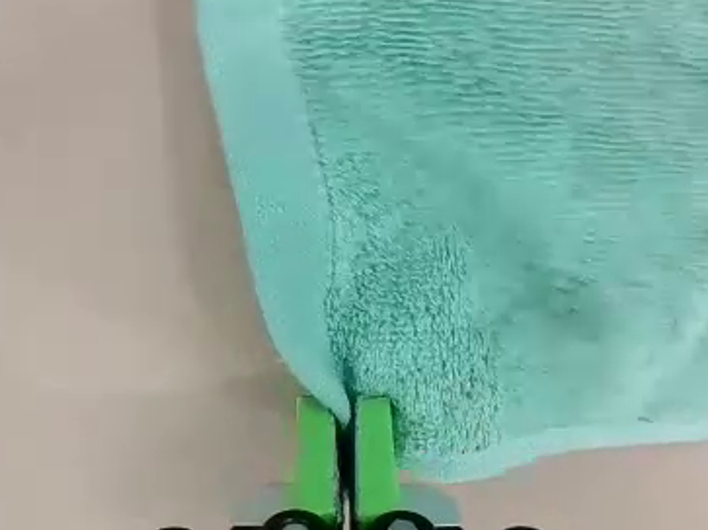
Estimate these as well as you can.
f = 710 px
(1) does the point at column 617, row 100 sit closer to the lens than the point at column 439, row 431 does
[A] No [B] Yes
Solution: [B] Yes
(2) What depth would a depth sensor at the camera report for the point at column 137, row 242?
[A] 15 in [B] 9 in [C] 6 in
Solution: [C] 6 in
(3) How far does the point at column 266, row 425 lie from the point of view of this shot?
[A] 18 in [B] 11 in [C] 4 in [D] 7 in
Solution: [D] 7 in
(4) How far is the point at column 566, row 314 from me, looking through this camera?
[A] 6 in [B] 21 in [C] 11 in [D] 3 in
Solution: [A] 6 in
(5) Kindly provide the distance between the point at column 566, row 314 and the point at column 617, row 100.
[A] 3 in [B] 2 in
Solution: [B] 2 in
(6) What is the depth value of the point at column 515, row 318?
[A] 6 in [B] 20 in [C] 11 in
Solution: [A] 6 in
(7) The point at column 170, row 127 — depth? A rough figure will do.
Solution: 5 in
